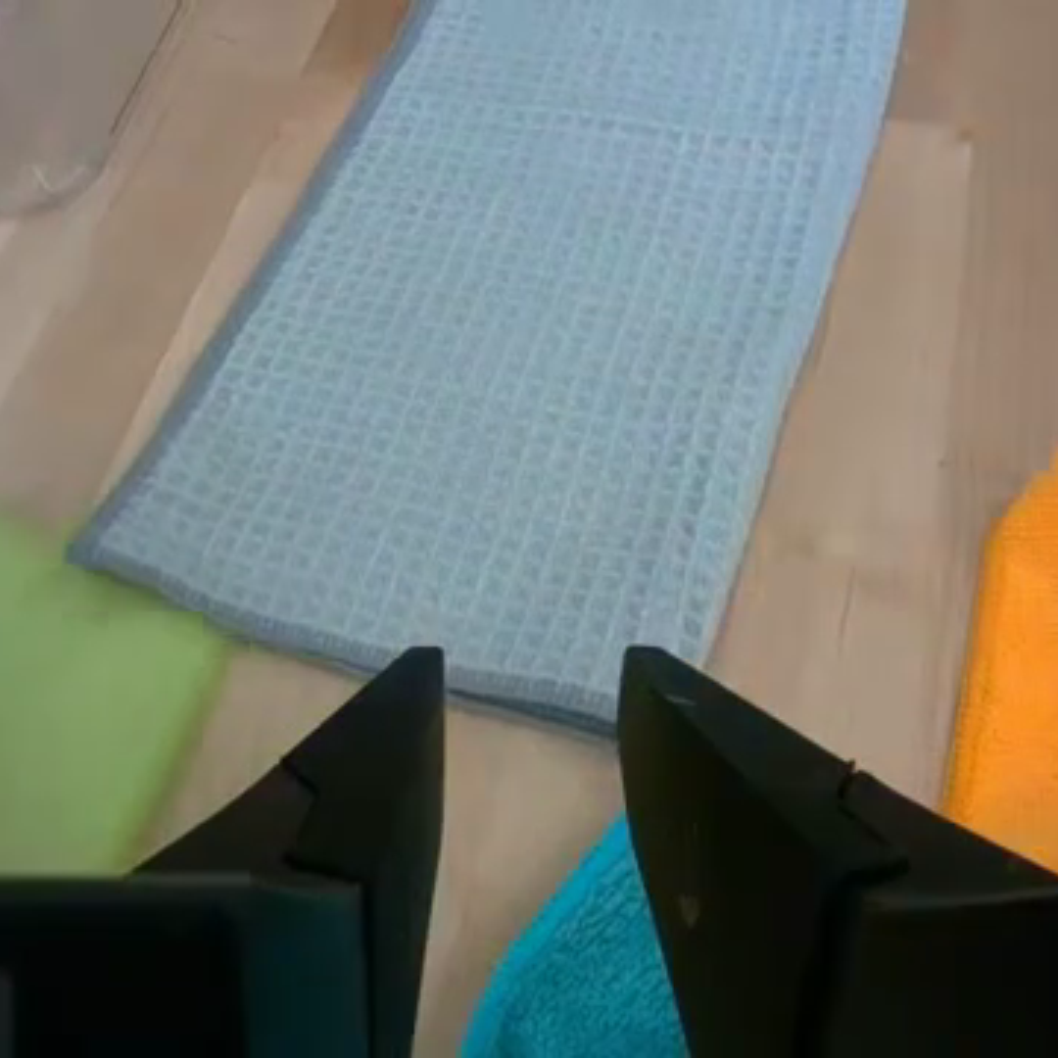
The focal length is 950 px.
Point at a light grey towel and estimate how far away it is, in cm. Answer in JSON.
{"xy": [454, 465], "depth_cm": 27.5}
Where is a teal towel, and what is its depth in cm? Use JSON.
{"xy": [577, 1000], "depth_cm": 21.0}
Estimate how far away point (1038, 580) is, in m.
0.233
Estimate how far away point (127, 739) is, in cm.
25.3
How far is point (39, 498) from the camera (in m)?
0.290
